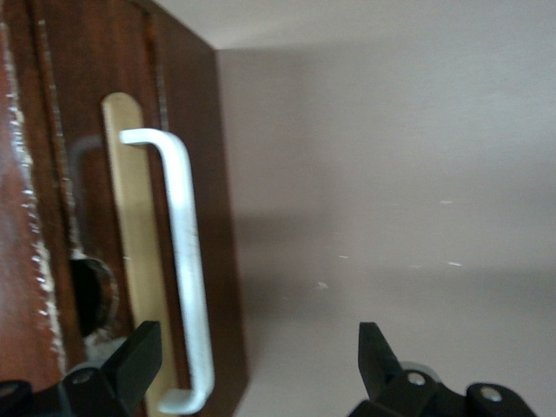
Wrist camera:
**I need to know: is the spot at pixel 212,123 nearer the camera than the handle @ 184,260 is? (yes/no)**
No

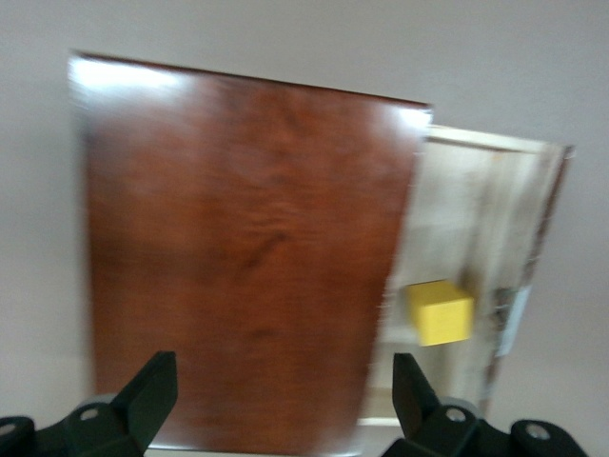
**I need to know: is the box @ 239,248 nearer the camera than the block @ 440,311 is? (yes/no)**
Yes

